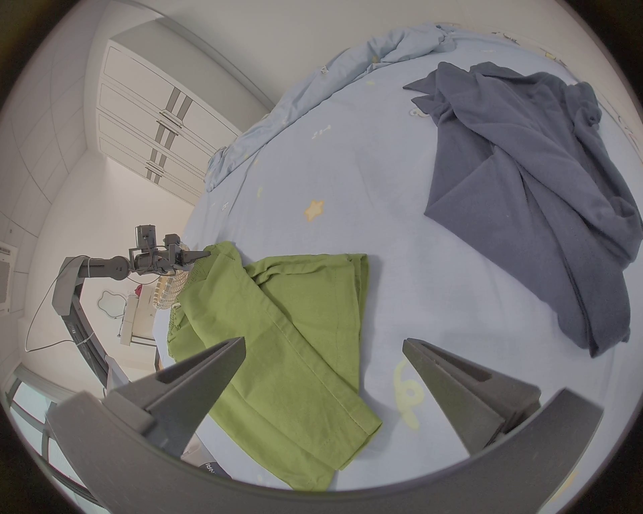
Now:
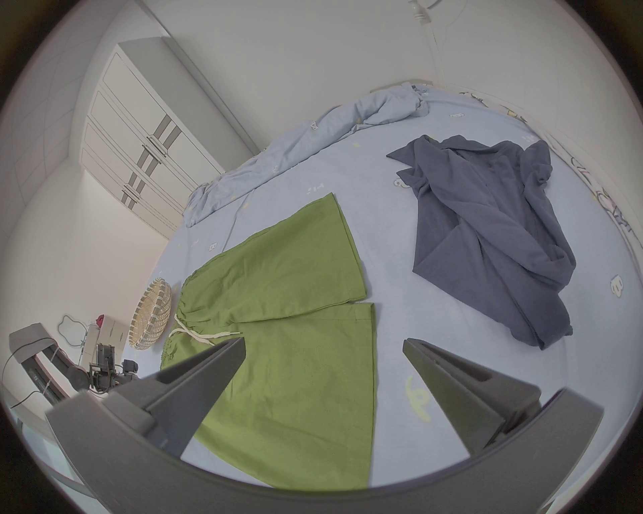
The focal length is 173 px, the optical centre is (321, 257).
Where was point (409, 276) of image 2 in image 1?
[419, 221]
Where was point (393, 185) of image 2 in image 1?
[408, 115]
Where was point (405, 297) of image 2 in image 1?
[410, 249]
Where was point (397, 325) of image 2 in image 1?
[397, 287]
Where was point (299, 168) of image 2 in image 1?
[308, 115]
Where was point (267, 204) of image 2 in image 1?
[274, 156]
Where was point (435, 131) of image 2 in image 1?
[462, 63]
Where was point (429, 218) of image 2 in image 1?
[452, 147]
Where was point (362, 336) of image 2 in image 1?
[346, 297]
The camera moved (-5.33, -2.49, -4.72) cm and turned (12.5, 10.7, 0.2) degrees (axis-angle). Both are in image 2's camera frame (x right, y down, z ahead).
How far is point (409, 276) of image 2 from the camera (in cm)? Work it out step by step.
Same point in image 1: (419, 221)
Lens distortion: too large to triangulate
Estimated depth ~ 21.1 cm
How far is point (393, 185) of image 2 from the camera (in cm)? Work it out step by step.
Same point in image 1: (408, 115)
Lens distortion: too large to triangulate
Estimated depth ~ 31.7 cm
